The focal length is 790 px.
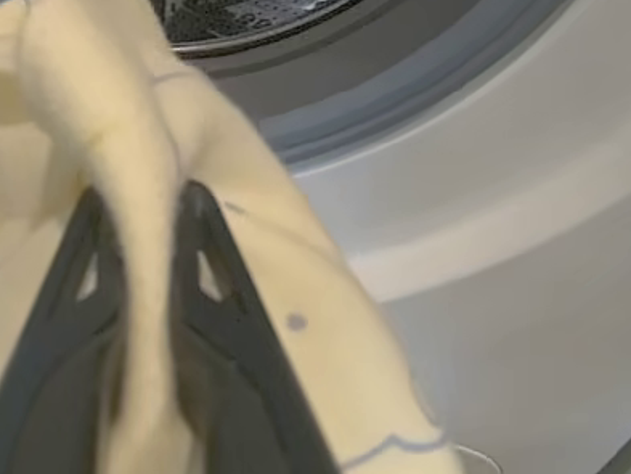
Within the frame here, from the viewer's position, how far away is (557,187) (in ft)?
1.18

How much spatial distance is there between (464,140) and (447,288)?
0.07 metres

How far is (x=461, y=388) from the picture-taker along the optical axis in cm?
45.3

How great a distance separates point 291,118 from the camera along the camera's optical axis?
0.33 m

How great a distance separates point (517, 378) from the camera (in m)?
0.45

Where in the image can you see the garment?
[60,171]

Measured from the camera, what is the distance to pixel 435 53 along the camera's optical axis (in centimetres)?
30.8

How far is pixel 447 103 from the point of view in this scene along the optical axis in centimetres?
32.9

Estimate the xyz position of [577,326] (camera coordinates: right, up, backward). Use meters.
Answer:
(0.121, -0.041, -0.420)

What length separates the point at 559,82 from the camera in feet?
1.07

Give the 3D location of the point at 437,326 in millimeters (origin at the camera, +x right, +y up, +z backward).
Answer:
(55, -42, -407)

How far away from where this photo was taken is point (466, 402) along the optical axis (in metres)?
0.46

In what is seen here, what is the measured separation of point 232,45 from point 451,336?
178 mm
